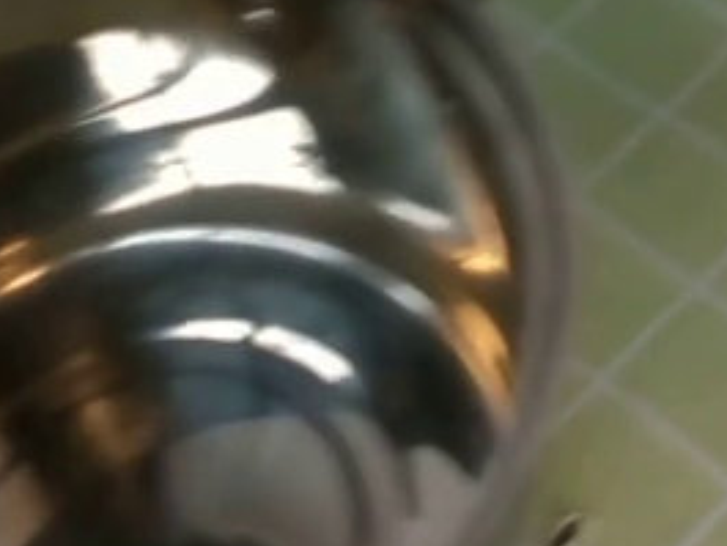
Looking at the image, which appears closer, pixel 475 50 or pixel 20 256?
pixel 475 50

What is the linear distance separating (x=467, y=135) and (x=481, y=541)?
0.407ft

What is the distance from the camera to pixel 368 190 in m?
0.449

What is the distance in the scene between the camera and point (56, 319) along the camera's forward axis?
0.482 meters

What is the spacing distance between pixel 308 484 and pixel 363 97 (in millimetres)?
108

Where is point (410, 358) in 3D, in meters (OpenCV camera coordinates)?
(0.013, 0.023, 0.455)

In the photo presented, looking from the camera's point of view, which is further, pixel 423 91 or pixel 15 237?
pixel 15 237

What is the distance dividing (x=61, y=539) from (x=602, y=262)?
0.567 feet

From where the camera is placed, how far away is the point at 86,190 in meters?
0.470

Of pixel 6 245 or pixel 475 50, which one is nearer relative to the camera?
pixel 475 50

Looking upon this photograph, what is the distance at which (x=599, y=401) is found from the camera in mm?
464

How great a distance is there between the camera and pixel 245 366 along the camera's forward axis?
475mm

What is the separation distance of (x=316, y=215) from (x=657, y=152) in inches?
4.47

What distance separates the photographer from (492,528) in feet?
1.040

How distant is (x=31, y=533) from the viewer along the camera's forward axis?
0.463 metres

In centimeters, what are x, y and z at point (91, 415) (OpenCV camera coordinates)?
(-7.7, 4.0, 47.7)

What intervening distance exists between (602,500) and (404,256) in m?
0.084

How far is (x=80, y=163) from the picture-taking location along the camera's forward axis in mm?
464

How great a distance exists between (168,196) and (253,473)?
0.268 ft

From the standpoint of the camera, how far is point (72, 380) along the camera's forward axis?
48.0 cm

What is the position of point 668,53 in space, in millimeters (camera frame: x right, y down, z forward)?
(97, -70, 526)
